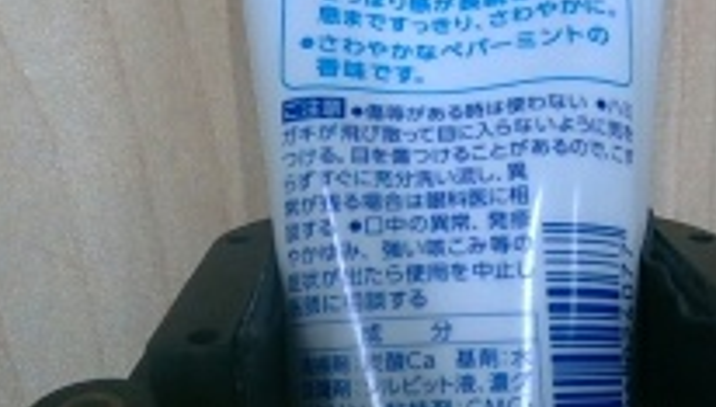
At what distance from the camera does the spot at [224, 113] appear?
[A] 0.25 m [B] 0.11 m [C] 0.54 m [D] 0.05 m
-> B
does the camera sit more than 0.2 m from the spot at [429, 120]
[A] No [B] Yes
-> A
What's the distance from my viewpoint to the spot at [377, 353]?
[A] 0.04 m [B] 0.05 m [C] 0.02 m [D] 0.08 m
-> D
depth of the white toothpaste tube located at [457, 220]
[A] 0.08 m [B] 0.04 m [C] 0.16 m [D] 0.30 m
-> A
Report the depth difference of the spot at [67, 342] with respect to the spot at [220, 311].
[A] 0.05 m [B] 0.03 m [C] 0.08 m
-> B
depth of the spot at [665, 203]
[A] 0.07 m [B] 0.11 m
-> B
